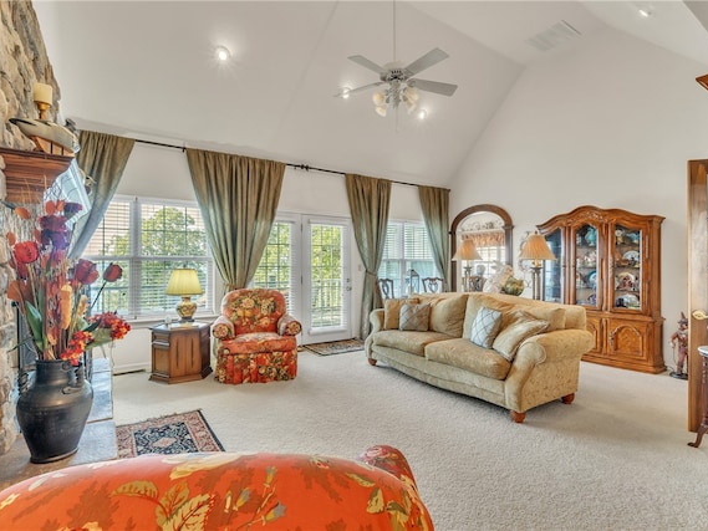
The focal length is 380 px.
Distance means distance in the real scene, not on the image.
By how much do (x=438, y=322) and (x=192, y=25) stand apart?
13.6 feet

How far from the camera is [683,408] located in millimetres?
3373

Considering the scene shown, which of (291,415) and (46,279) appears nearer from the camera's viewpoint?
(46,279)

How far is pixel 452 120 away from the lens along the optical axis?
20.6 ft

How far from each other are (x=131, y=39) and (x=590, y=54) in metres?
5.83

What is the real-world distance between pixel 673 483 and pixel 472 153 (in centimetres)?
585

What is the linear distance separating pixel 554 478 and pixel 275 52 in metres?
4.85

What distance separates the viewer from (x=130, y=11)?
12.1 ft

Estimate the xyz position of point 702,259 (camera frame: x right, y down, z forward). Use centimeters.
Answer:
(254, -5, 274)

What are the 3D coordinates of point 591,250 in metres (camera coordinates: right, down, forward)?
(3.31, -0.21, 5.24)

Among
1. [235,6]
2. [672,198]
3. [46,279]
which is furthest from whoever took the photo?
[672,198]

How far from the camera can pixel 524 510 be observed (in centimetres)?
202

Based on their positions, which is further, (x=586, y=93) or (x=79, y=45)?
(x=586, y=93)

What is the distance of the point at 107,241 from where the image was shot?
4620 millimetres

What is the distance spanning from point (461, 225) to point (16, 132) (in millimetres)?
6539

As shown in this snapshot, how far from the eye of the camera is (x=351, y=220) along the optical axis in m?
6.43

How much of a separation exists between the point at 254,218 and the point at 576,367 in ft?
13.8

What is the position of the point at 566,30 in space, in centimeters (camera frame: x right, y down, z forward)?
(285, -315, 505)

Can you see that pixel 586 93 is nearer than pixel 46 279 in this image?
No

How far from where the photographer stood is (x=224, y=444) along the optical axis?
9.03 feet

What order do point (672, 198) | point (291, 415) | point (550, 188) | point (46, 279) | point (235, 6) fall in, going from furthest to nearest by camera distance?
point (550, 188) → point (672, 198) → point (235, 6) → point (291, 415) → point (46, 279)

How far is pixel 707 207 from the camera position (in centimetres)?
282

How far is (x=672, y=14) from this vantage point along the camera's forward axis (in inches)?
137
